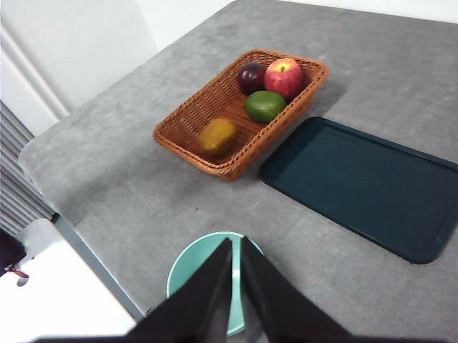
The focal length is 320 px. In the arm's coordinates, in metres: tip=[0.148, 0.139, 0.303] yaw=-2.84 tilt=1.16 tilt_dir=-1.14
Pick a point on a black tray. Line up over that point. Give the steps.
Black tray: at (387, 191)
Where the gripper would land: below the picture
Error right in the picture ≈ 0.138 m
Error up in the picture ≈ 0.226 m
Picture right, in the arm's axes = (cos(yaw), sin(yaw)) = (cos(-2.84), sin(-2.84)) = (-0.955, -0.297)
Picture up, in the arm's axes = (-sin(yaw), cos(yaw)) = (0.297, -0.955)
Move = error right * picture right + error up * picture up = 0.138 * (-0.955, -0.297) + 0.226 * (0.297, -0.955) = (-0.065, -0.257) m
Goal = tip + move = (0.148, 0.139) + (-0.065, -0.257) = (0.083, -0.118) m
Distance to move = sqrt((-0.065)^2 + (-0.257)^2) = 0.265 m
Already lined up (within 0.02 m)? 0.265 >= 0.02, so no
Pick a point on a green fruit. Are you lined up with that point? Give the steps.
Green fruit: at (265, 105)
Where the gripper would land: below the picture
Error right in the picture ≈ -0.007 m
Error up in the picture ≈ 0.391 m
Picture right, in the arm's axes = (cos(yaw), sin(yaw)) = (cos(-2.84), sin(-2.84)) = (-0.955, -0.297)
Picture up, in the arm's axes = (-sin(yaw), cos(yaw)) = (0.297, -0.955)
Move = error right * picture right + error up * picture up = -0.007 * (-0.955, -0.297) + 0.391 * (0.297, -0.955) = (0.123, -0.371) m
Goal = tip + move = (0.148, 0.139) + (0.123, -0.371) = (0.271, -0.232) m
Distance to move = sqrt(0.123^2 + (-0.371)^2) = 0.391 m
Lined up (within 0.02 m)? 0.391 >= 0.02, so no
